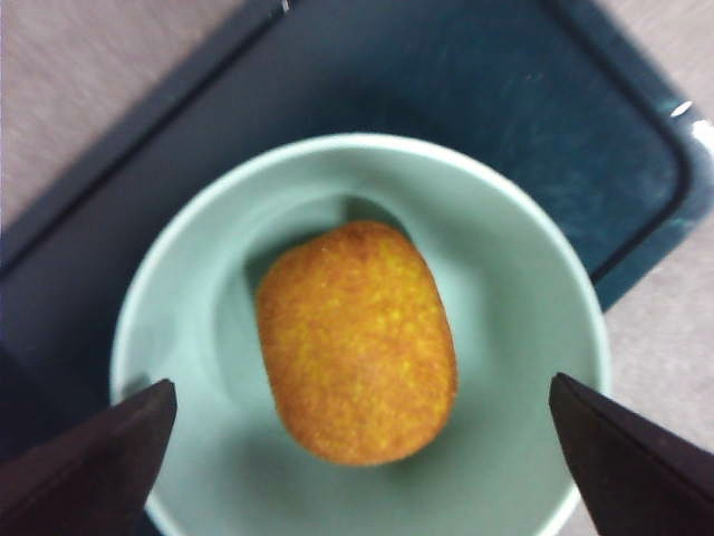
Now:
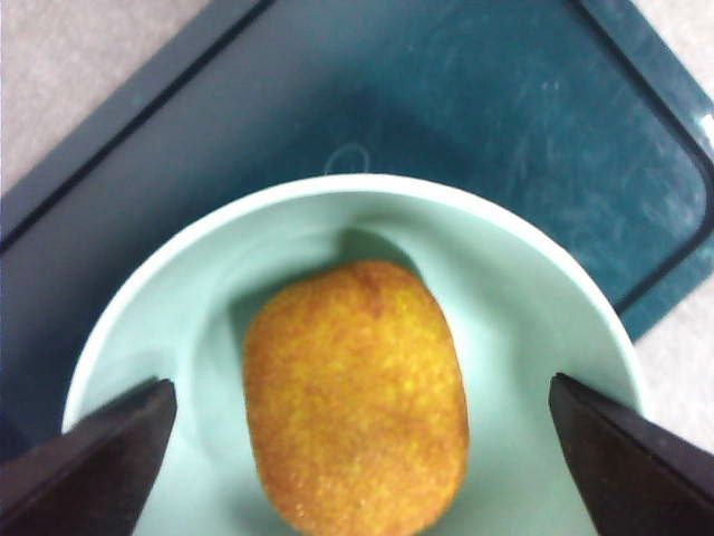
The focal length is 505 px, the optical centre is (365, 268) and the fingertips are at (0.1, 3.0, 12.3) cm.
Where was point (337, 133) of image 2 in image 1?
[345, 123]
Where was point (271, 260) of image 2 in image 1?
[279, 226]
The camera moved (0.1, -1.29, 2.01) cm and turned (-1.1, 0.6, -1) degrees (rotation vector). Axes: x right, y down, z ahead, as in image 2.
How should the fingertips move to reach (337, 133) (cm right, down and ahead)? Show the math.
Match in image 1: (345, 123)
Lens distortion: small
Corrected for the turn = (345, 123) rotated by (1.1, -0.6, 1) degrees = (342, 112)
Shift in y = 112 − 133 = -21 px
Pixels from centre = 112 − 268 = -156 px
Depth = (focal length × move down − pixels from centre × move ahead) ÷ shift = (505 × (-1.29) − (-156) × 2.01) ÷ (-21) = (-651.45 − (-313.56)) ÷ (-21) = -337.89 ÷ (-21) = 16.1 cm
Right of the camera = (x − centre x) × depth ÷ focal length = (337 − 365) × 16.1 ÷ 505 = -0.9 cm
Down from the camera = (y − centre y) × depth ÷ focal length = (133 − 268) × 16.1 ÷ 505 = -4.3 cm
From the fingertips = (right, down, depth) − fingertips = (-0.9, -4.3, 16.1) − (0.1, 3.0, 12.3) = (-1.0, -7.3, 3.8) cm
Is that point where the fingertips would close? no
